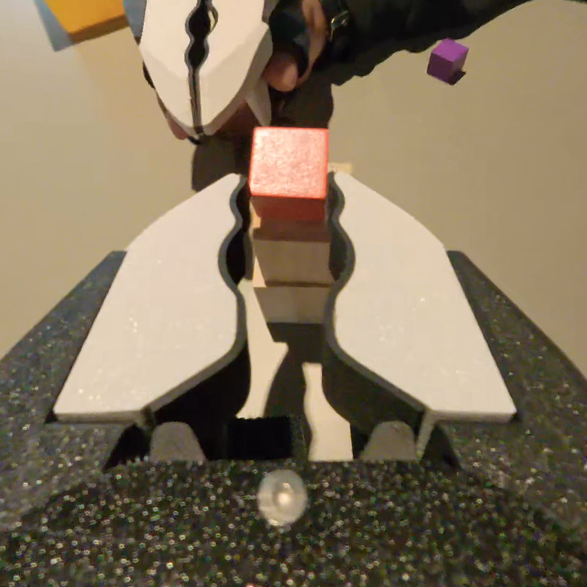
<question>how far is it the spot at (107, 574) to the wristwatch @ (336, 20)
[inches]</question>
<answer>12.2</answer>
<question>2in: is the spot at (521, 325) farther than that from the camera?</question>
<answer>yep</answer>
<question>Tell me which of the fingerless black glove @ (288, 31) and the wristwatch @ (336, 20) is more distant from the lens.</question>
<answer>wristwatch</answer>
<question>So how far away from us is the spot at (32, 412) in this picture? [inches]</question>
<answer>2.6</answer>
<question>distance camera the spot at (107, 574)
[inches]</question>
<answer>2.0</answer>
